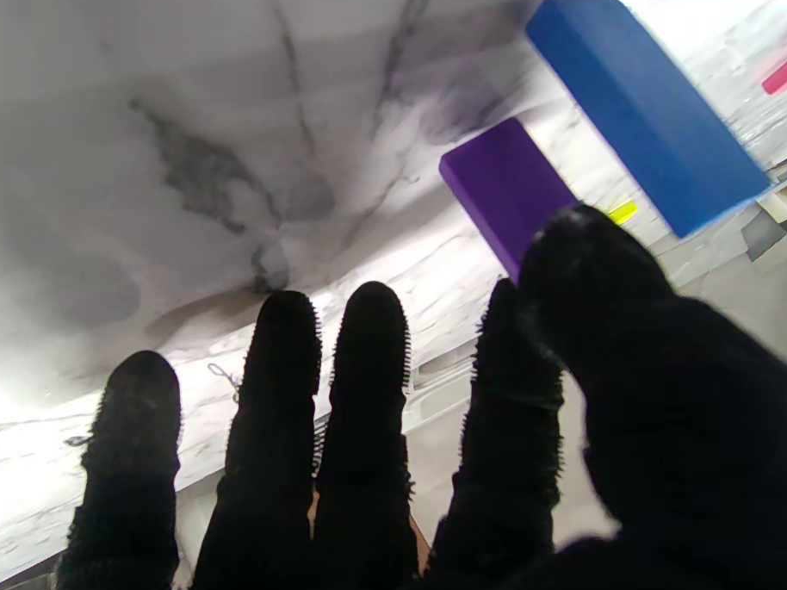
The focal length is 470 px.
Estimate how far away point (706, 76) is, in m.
0.152
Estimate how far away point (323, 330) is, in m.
0.201
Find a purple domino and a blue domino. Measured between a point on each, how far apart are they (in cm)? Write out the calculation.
Purple domino: at (501, 177), depth ≈ 10.3 cm
Blue domino: at (692, 168), depth ≈ 6.9 cm
Difference in the image plane ≈ 1.9 cm
Depth difference = 10.3 − 6.9 = 3.4 cm
Straight-line distance = √(difference in the image plane² + depth difference²) = √(1.9² + 3.4²) = 3.9 cm
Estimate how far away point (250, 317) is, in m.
0.140
